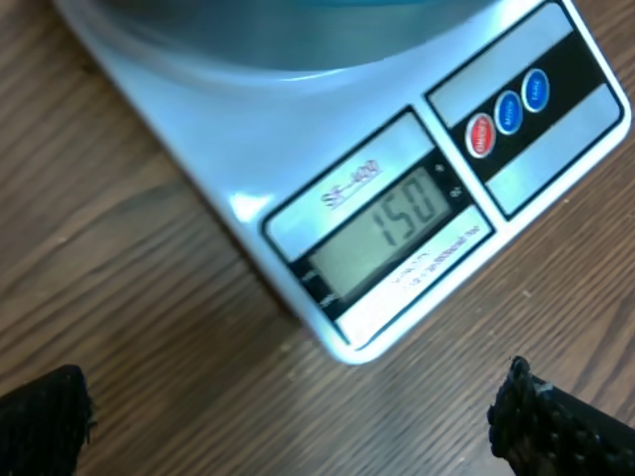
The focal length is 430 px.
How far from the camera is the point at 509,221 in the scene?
0.525 ft

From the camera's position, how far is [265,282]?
0.158 meters

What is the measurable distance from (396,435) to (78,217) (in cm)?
14.1

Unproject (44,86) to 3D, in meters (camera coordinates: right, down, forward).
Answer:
(-0.099, -0.055, 0.150)

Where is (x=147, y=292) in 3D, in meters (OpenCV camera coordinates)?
(-0.061, 0.020, 0.151)

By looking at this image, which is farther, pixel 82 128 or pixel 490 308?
pixel 490 308

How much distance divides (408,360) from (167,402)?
0.294ft

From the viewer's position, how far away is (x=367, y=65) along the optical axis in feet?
0.477

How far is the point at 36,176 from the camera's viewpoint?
0.148m

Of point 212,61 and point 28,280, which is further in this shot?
point 28,280

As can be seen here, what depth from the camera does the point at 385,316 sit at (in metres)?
0.148

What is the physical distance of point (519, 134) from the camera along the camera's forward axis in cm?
16.0

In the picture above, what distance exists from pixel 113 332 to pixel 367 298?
8.9cm

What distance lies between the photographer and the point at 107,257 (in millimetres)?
149

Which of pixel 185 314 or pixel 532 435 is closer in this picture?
pixel 532 435

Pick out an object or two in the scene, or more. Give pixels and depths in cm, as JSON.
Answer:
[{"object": "display", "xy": [385, 226], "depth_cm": 14.8}]

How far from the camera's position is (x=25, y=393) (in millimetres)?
75

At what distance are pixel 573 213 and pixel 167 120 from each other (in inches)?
6.41
